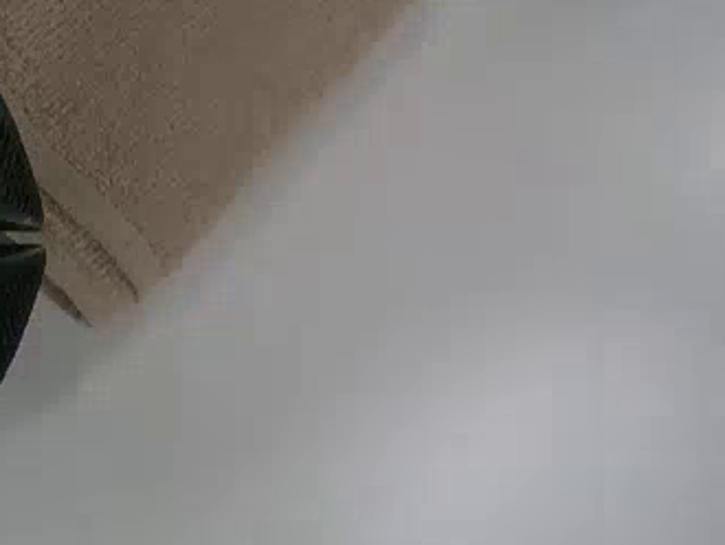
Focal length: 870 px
<question>Give the 3D distance separating the point at (532, 253) and the point at (530, 42). Measure in m.</question>
<answer>0.093 metres</answer>
<question>closest to cam between the point at (480, 392) and the point at (313, 521)?</question>
<answer>the point at (313, 521)</answer>
<question>Report the depth value at the point at (532, 253). Measure in m.</question>
<answer>0.374 metres</answer>
<question>Does the point at (218, 231) or the point at (517, 374) sit farther from the camera?</question>
<answer>the point at (517, 374)</answer>
<question>Give me the depth of the point at (530, 42). Measure in m.</question>
<answer>0.378 metres</answer>
<question>the depth at the point at (321, 218) in m?</question>
<answer>0.312 metres</answer>
